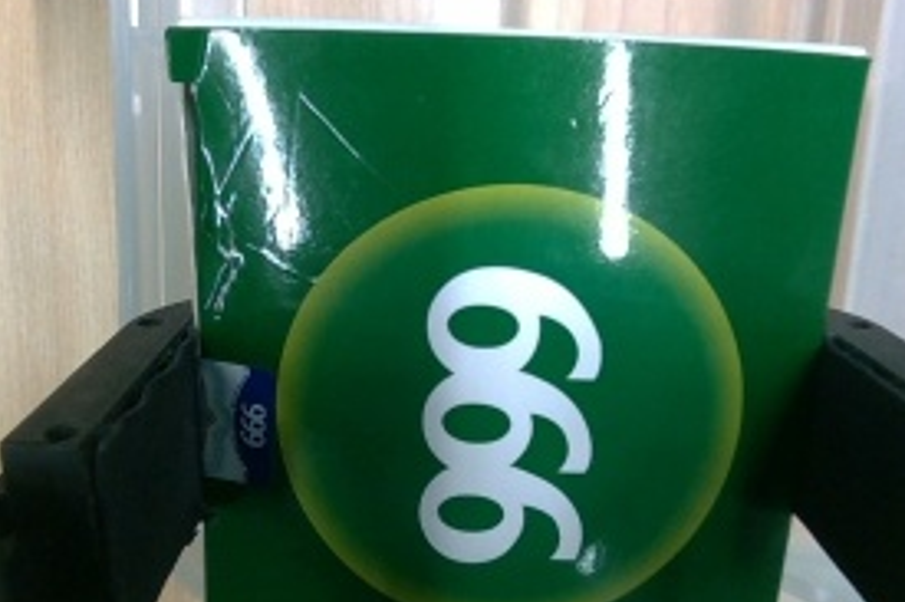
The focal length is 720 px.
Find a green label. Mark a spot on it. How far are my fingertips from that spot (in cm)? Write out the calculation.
Where the fingertips would meet: at (483, 334), depth ≈ 11.2 cm
Green label: at (511, 376), depth ≈ 8.1 cm
Forward = object depth - fingertip depth = 8.1 - 11.2 = -3.1 cm
Right of the fingertips ≈ 0.1 cm
Down from the fingertips ≈ 0.3 cm
Distance = sqrt(forward^2 + right^2 + down^2) = sqrt((-3.1)^2 + 0.1^2 + 0.3^2) = 3.1 cm
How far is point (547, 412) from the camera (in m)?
0.08
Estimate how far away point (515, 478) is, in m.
0.08
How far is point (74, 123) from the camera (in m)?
0.20
